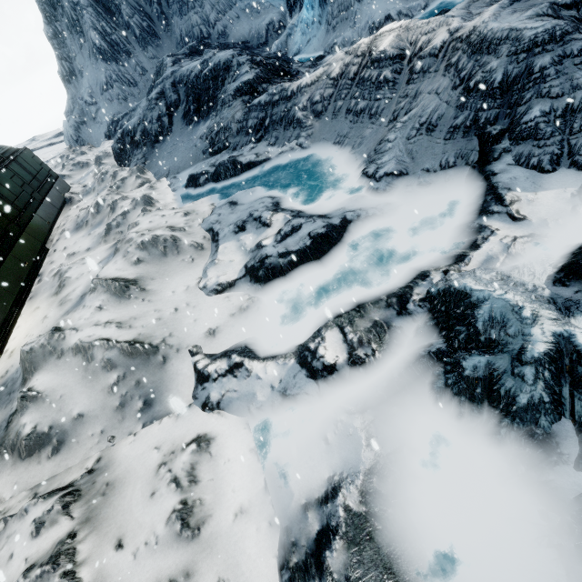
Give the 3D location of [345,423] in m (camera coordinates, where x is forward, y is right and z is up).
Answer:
(4.15, 0.77, -1.89)

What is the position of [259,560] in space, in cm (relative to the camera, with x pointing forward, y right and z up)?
(352, -38, -326)

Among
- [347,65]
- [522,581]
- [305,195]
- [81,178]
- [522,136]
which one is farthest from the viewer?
[81,178]

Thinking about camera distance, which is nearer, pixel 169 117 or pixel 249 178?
pixel 249 178

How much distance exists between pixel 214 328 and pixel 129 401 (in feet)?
6.70

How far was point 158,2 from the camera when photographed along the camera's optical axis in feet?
84.8

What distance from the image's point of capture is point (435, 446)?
3711 mm

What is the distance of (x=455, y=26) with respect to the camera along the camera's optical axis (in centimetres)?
739

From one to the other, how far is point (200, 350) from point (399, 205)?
5.28 metres

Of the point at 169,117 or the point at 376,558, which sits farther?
the point at 169,117

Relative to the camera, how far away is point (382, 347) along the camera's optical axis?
448 cm

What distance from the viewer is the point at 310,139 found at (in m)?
9.96

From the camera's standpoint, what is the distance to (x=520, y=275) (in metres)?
4.30

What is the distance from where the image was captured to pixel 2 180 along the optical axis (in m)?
12.1

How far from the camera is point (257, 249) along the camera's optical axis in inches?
279

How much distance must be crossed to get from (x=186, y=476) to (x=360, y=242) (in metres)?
5.26

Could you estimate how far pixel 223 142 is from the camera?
13.1 m

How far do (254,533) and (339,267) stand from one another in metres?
4.62

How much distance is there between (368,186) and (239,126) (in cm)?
822

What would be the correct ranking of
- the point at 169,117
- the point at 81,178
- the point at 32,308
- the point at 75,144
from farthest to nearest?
the point at 75,144, the point at 81,178, the point at 169,117, the point at 32,308

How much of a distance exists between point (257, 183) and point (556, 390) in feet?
32.1

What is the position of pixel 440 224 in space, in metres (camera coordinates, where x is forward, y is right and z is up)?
(5.81, 2.99, 1.33)

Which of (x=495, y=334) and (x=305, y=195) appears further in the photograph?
(x=305, y=195)
